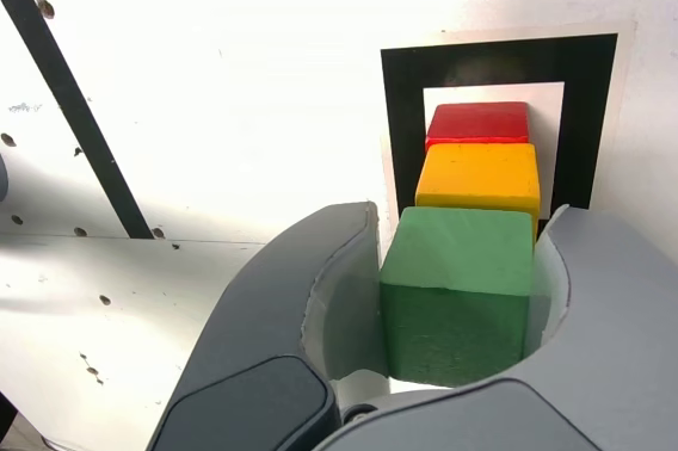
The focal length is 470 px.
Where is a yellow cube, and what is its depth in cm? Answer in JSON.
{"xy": [481, 177], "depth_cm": 16.0}
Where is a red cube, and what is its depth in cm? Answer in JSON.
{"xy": [475, 123], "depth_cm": 19.3}
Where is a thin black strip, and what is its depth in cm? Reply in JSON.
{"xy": [19, 4], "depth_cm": 23.1}
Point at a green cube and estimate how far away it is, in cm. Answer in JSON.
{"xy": [457, 270], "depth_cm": 11.8}
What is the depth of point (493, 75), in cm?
20.3
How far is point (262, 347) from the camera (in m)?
0.077
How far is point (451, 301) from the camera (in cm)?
11.4
